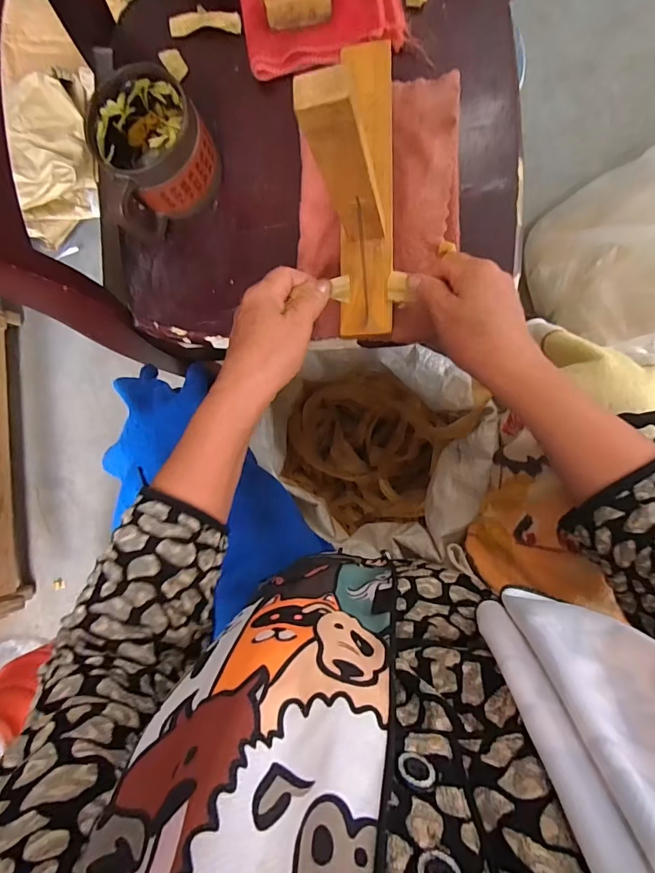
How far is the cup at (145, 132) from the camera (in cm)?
39.8
